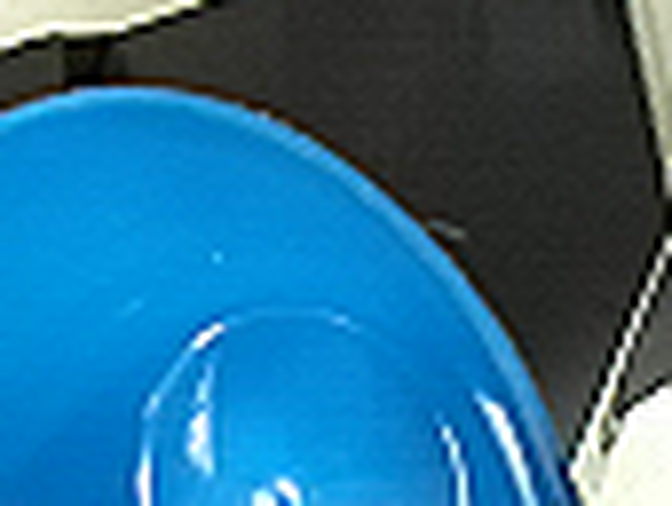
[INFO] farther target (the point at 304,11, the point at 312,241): the point at 304,11
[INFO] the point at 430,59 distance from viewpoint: 17.2 inches
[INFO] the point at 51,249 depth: 6.8 inches
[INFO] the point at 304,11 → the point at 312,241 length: 14.3 inches
